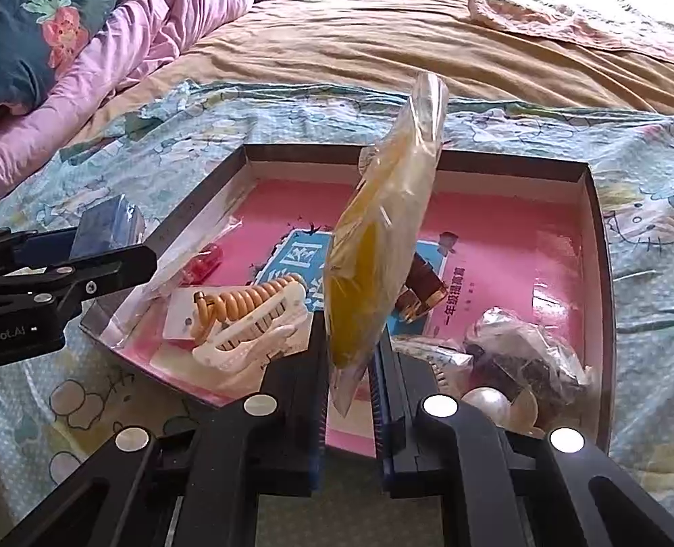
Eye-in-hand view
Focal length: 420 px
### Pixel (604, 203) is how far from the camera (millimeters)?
266 mm

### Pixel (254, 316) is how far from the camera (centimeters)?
23.4 cm

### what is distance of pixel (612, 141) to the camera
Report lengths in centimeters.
31.4 cm

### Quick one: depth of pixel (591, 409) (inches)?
6.1 in

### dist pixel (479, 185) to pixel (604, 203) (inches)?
4.0 in

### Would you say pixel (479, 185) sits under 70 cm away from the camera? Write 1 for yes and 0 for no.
1

